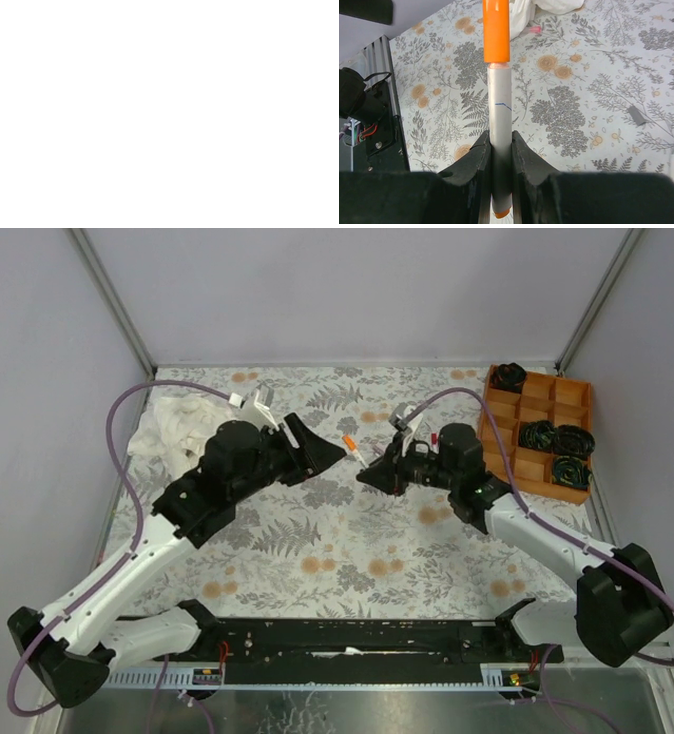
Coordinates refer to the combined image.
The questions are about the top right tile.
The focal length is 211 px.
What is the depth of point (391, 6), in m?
0.121
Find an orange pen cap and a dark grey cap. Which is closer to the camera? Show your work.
Orange pen cap: pixel (495, 29), depth: about 9.6 cm
Dark grey cap: pixel (637, 114), depth: about 31.7 cm
Compare the depths: 9.6 < 31.7
Answer: orange pen cap
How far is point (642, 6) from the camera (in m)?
0.407
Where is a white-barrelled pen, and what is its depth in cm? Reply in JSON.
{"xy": [499, 107], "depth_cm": 10.6}
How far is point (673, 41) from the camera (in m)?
0.357
